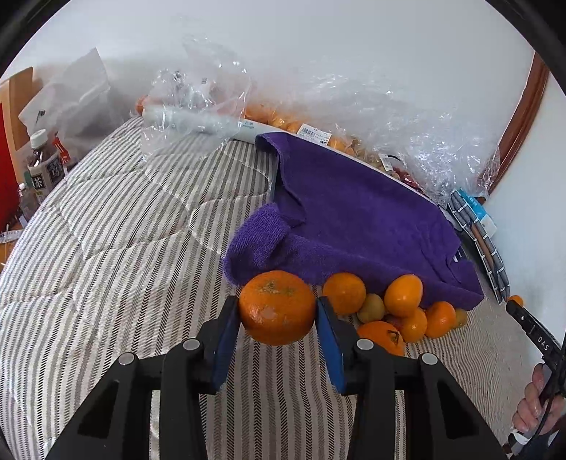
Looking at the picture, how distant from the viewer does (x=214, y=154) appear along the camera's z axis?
0.904 ft

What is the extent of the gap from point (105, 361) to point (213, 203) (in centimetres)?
16.8

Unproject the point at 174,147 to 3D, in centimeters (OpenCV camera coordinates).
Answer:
(-14.1, -11.1, 25.8)

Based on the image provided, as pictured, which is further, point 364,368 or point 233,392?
point 233,392

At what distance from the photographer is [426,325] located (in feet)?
0.52

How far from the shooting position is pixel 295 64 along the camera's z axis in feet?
1.18

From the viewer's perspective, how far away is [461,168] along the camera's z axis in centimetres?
34.0

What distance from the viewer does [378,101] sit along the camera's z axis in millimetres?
394

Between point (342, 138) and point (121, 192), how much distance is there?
364 mm

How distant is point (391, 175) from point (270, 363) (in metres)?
0.40

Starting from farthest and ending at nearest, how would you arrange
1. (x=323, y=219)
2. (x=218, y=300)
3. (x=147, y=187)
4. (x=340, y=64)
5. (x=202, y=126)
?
(x=340, y=64) > (x=202, y=126) > (x=323, y=219) > (x=147, y=187) > (x=218, y=300)

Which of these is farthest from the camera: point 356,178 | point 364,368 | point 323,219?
point 356,178

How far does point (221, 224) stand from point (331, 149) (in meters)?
0.23

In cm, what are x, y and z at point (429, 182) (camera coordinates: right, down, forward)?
(30.5, -10.3, 38.9)

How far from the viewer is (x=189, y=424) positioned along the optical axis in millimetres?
37

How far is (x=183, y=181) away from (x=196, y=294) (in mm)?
132

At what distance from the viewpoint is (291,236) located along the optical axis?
0.16 meters

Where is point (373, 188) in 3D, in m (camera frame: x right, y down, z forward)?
(0.145, -0.068, 0.336)

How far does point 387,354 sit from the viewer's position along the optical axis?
0.07 metres

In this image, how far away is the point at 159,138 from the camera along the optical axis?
8.09 inches

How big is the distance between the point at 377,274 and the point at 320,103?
0.36m

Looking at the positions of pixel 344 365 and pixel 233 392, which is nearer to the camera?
pixel 344 365

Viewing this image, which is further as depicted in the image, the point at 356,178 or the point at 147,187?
the point at 356,178
